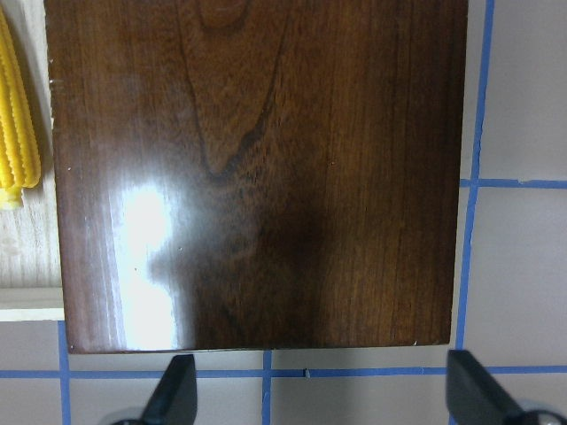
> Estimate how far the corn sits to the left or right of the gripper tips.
Best guess: 26.6cm to the left.
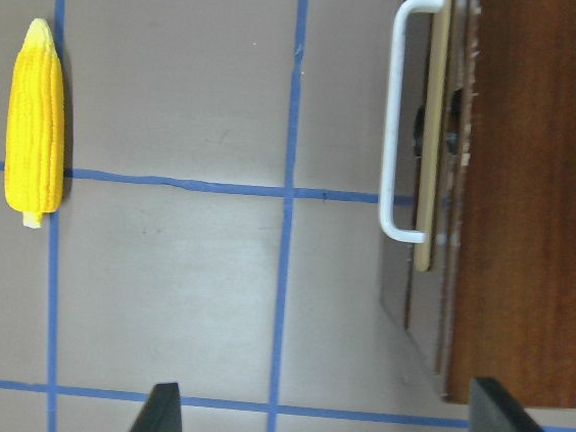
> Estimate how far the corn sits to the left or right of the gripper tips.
Best guess: 24.9cm to the left.
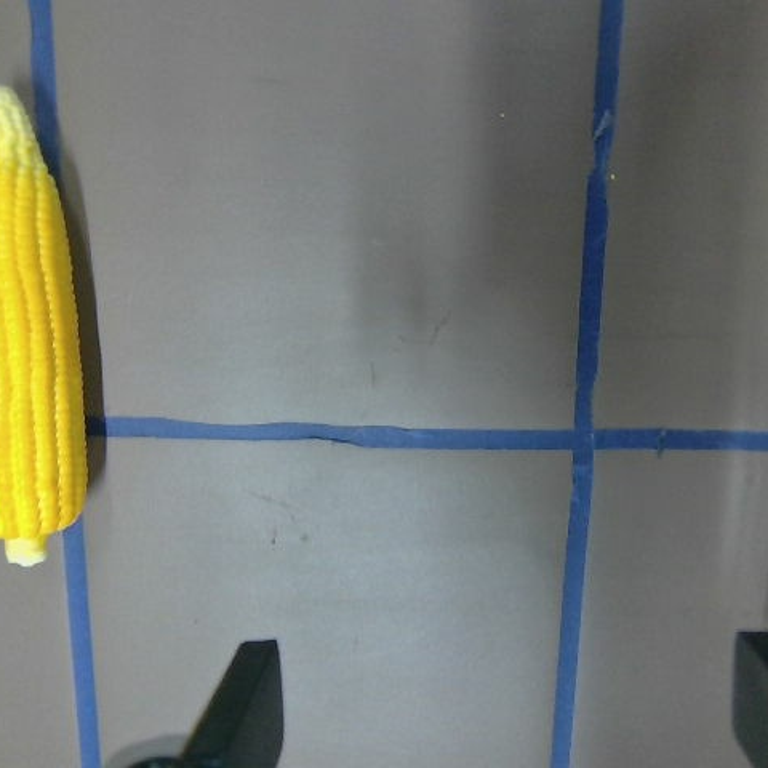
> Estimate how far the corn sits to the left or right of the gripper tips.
Best guess: 18.7cm to the left.
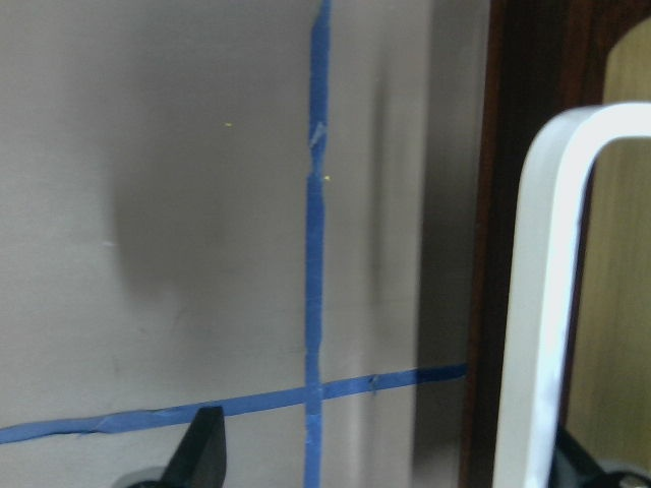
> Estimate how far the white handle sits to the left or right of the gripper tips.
Best guess: 6.2cm to the right.
